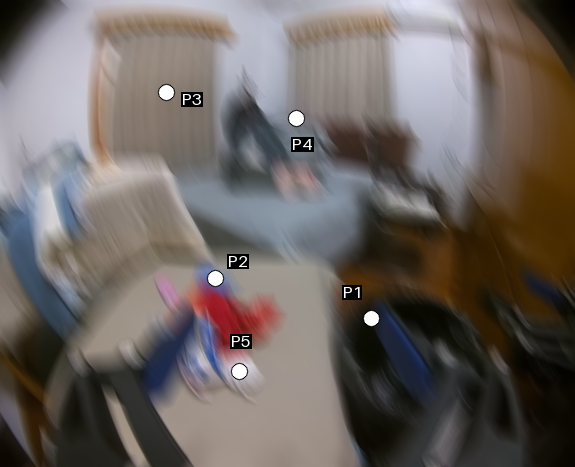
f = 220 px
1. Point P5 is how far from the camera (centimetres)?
30.1
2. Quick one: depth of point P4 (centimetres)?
273.2
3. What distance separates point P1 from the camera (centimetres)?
46.1
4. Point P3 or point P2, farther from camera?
point P3
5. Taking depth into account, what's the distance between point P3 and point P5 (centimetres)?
276.7
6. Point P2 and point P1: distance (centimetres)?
38.1
